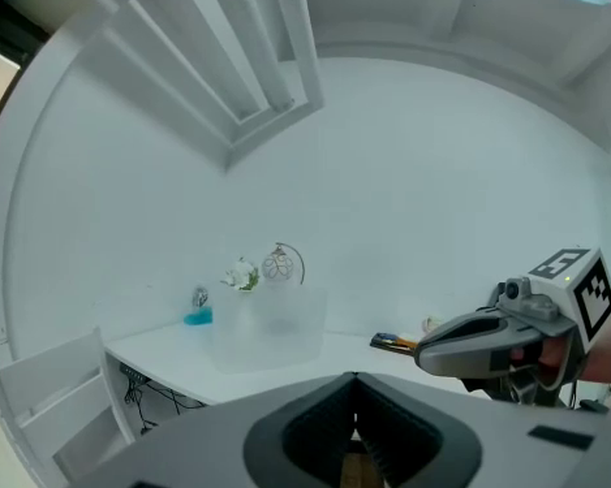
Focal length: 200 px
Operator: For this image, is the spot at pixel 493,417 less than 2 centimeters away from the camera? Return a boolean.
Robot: False
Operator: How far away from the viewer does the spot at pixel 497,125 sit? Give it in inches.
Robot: Somewhere near 30.8 inches.
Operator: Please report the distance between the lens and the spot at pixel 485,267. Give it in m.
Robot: 0.710 meters or so.
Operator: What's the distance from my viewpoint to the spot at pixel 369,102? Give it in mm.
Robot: Maybe 1010 millimeters.
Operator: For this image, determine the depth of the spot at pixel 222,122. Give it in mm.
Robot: The depth is 1087 millimeters.
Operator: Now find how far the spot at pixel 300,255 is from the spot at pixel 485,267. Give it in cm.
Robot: I'd say 92.7 centimeters.
